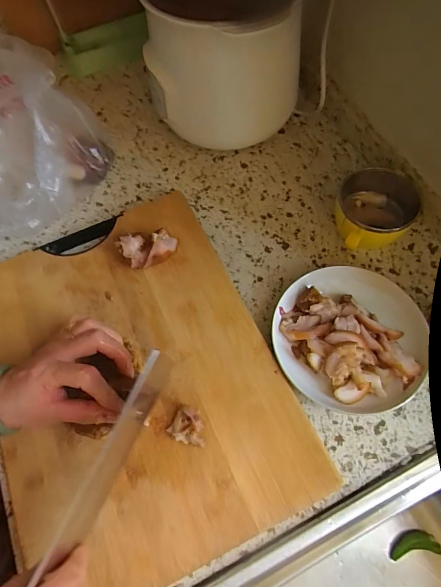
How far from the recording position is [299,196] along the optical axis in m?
0.515

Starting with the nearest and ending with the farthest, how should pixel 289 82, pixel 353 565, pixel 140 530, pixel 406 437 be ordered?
pixel 140 530
pixel 406 437
pixel 289 82
pixel 353 565

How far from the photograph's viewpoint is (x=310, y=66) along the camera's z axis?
22.30 inches

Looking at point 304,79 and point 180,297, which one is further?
point 304,79

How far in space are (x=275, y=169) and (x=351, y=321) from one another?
0.861 ft

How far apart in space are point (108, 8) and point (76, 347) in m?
0.645

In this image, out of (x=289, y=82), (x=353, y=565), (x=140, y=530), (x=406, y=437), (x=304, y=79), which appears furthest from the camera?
(x=304, y=79)

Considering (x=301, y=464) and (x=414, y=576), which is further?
(x=414, y=576)

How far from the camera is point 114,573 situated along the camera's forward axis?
0.319 meters

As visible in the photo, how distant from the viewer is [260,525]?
1.084 feet

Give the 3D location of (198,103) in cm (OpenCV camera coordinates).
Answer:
(-3.0, -25.4, 48.8)

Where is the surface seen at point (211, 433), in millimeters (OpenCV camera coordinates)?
(-9, 140, 366)

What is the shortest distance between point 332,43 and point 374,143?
0.500 ft

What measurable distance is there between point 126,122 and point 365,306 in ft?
1.543

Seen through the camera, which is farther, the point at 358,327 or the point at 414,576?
the point at 414,576

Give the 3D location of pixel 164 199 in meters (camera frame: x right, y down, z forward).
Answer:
(-0.078, -0.133, 0.514)

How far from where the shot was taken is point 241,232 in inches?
19.45

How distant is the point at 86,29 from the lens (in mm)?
673

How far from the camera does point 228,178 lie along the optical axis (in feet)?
1.757

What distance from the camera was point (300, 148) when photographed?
0.550 metres

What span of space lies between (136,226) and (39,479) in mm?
302

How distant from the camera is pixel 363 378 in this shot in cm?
37.4

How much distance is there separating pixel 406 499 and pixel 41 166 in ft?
1.781
